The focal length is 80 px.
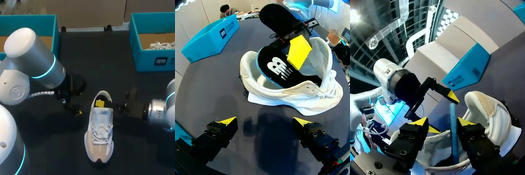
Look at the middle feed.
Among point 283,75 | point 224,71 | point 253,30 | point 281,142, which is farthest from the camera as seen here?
point 253,30

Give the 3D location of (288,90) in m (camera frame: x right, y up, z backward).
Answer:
(0.040, -0.005, -0.112)

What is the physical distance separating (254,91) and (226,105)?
120 mm

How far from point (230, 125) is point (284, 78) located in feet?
0.337

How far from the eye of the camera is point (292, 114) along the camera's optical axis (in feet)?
0.592

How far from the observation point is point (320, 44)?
0.070 metres

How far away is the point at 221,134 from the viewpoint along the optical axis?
0.184ft

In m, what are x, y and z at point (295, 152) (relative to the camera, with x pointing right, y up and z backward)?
(0.085, -0.170, -0.133)

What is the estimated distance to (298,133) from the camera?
0.086 metres

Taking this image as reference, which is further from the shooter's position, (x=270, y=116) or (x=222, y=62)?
(x=222, y=62)

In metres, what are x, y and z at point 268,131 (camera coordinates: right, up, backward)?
(0.015, -0.109, -0.169)

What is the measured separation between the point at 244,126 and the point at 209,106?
0.142 meters

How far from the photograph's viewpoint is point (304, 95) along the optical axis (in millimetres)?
109

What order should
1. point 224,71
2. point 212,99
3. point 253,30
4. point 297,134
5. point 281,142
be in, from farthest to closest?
point 253,30 > point 224,71 > point 212,99 > point 281,142 > point 297,134

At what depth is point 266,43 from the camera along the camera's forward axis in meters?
0.318

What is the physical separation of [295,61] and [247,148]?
0.217 metres

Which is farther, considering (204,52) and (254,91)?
(204,52)

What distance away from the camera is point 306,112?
0.162 metres

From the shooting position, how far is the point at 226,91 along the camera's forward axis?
0.745 feet

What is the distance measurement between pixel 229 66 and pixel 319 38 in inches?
11.41

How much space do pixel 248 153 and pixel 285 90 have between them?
0.186 metres

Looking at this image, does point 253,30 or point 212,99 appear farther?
point 253,30

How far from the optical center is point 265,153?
0.142 metres
